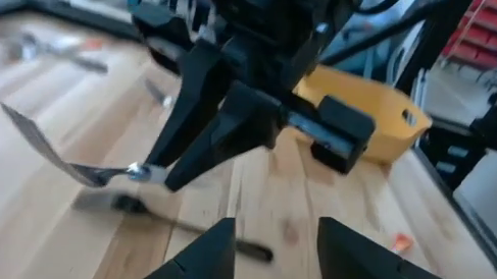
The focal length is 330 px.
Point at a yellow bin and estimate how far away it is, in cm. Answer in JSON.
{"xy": [373, 97], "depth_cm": 57.7}
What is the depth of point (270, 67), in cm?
20.5
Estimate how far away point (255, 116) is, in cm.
20.2
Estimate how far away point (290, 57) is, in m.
0.200
